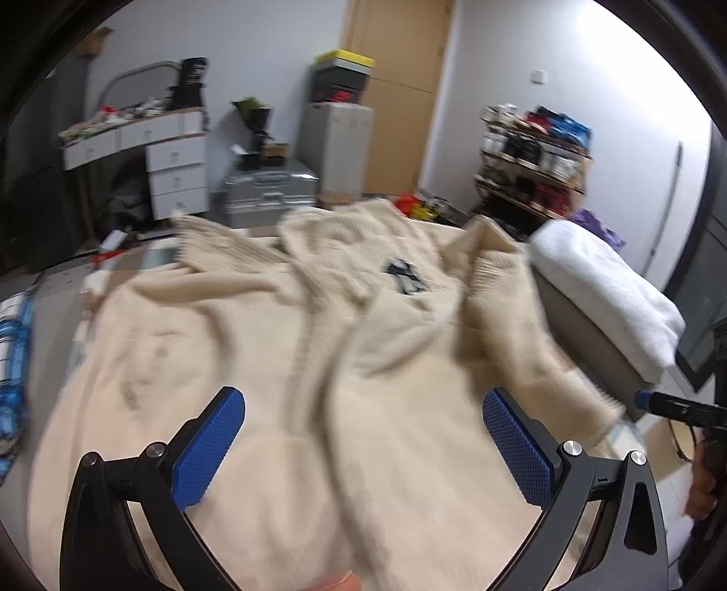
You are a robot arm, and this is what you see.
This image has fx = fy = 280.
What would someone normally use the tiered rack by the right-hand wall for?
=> It is used for storing shoes.
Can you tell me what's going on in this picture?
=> A gripper with blue pads is held over a rumpled cream garment spread out in a room with drawers, a door and shelves of shoes behind it.
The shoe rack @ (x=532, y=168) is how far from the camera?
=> ~964mm
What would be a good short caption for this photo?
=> Gripper above a spread-out cream garment
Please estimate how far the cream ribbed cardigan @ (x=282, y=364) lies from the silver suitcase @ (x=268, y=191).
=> ~1163mm
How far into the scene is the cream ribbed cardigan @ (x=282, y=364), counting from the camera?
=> ~191mm
